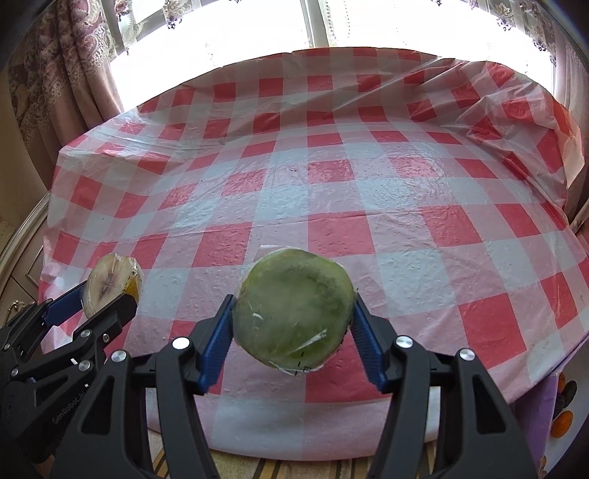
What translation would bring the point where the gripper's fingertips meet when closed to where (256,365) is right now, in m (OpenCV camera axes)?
(-0.026, 0.045, 0.006)

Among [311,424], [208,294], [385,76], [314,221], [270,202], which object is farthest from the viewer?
[385,76]

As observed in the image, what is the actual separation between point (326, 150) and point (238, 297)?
27.9 centimetres

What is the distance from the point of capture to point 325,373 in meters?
0.124

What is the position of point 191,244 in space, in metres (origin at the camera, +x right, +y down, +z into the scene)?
(-0.111, 0.002, 0.229)

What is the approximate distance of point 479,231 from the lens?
0.556 feet

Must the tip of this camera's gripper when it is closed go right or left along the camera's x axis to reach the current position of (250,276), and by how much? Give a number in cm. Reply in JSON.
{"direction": "left", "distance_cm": 2.3}

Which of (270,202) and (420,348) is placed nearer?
(420,348)

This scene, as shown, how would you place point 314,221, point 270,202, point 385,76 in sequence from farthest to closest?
point 385,76
point 270,202
point 314,221

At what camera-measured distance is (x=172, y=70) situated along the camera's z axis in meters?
0.456

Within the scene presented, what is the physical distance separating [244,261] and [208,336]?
0.121m

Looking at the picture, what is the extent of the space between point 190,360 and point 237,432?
0.083m

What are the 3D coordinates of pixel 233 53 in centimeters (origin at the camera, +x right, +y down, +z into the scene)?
(-16.4, -51.9, 44.6)

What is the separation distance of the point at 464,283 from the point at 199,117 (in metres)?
0.568

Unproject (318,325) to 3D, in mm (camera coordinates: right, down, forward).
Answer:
(11, 38, 98)

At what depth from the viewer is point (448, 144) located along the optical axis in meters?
0.298

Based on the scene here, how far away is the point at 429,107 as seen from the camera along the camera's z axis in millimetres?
350

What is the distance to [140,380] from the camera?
5.8cm

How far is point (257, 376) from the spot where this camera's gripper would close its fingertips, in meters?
0.057

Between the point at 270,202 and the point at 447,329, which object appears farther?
the point at 270,202

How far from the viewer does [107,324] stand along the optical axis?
9.2 centimetres

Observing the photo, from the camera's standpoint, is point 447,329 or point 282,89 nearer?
point 447,329

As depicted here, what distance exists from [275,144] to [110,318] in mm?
356

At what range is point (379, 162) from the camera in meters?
0.276

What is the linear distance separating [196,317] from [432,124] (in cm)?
51.4

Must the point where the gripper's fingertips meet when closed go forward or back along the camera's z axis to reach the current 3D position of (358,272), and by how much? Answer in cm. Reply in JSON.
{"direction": "forward", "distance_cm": 4.0}

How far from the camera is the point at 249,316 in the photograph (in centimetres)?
10.1
